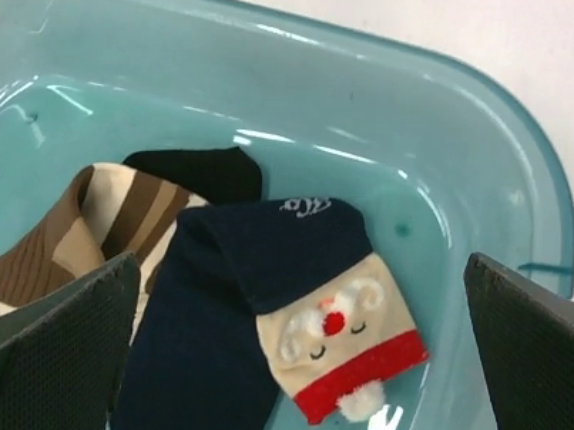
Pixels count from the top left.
Of the navy Santa sock located at (224, 343) and the black sock located at (201, 172), the one the claw is nearest to is the navy Santa sock.
Seen from the wrist camera, the striped sock located at (67, 245) is offset from the fingertips by 11.3cm to the left.
